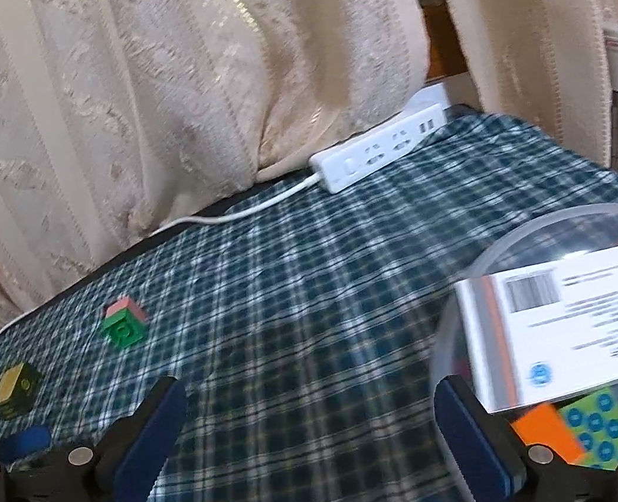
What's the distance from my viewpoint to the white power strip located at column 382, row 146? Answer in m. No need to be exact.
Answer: 0.41 m
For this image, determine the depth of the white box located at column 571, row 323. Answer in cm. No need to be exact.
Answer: 13 cm
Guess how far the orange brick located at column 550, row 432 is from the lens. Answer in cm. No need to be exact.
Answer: 11 cm
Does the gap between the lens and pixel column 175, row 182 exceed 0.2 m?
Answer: yes
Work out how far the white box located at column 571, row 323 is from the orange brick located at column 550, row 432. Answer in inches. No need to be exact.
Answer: 2 in
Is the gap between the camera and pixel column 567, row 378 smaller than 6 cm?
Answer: no
